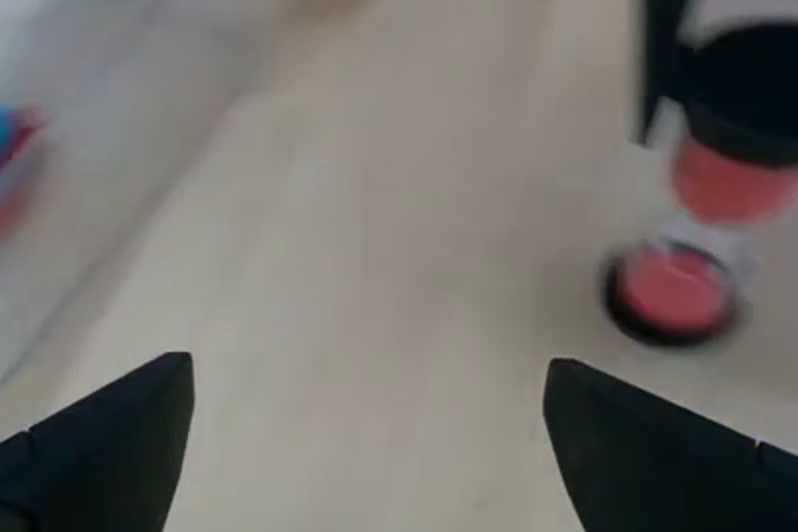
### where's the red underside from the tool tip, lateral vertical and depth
9.1cm right, 2.3cm up and 5.2cm forward

